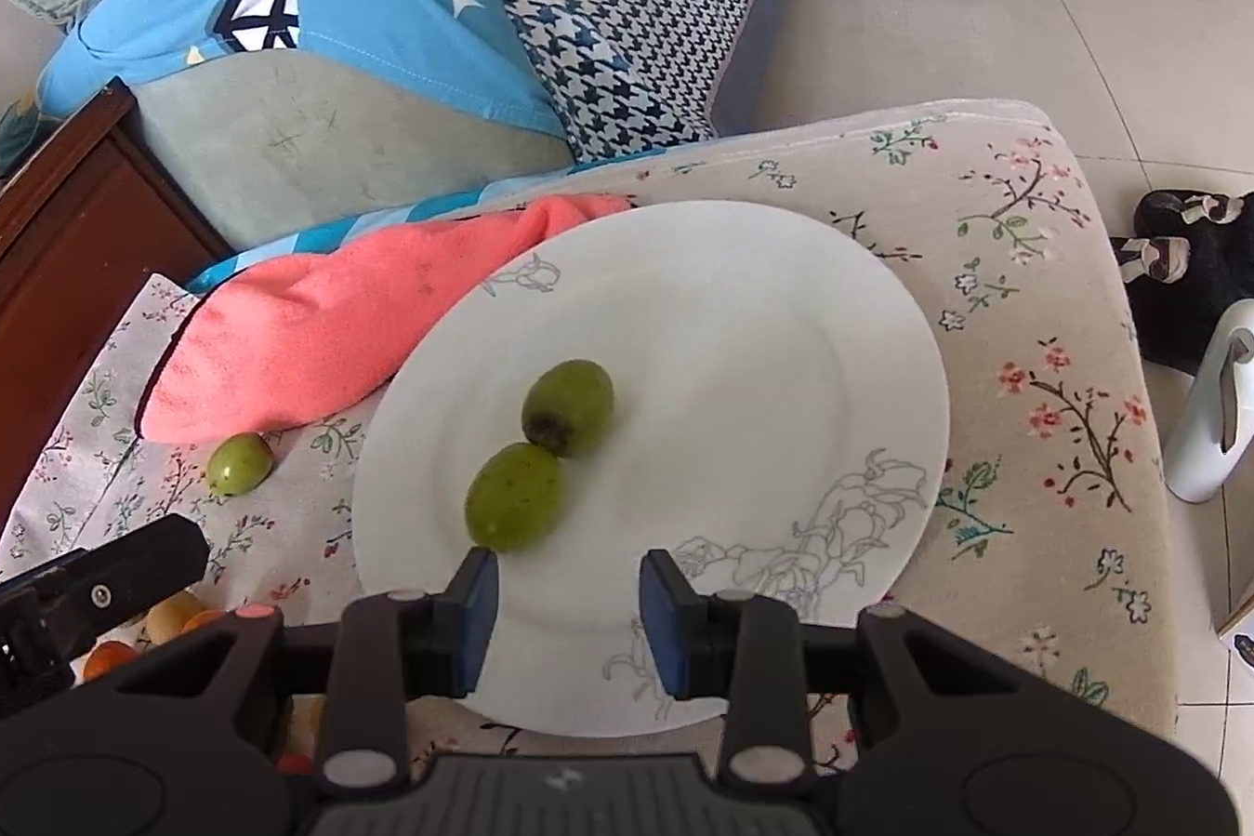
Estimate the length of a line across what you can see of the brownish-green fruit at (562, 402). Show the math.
Real span ≈ 2.9 cm
Opposite edges: (532, 387), (610, 426)
Span in the image = √((610 - 532)² + (426 - 387)²) = 87 px
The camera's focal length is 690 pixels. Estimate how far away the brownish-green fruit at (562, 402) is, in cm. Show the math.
Distance from the camera = focal length · real span / span in the image = 690 · 2.9 / 87 = 23.0 cm
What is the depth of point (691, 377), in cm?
23.4
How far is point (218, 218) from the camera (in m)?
0.513
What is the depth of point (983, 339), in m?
0.198
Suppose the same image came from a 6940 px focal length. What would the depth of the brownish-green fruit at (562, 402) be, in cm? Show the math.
Distance from the camera = focal length · real span / span in the image = 6940 · 2.9 / 87 = 231.3 cm
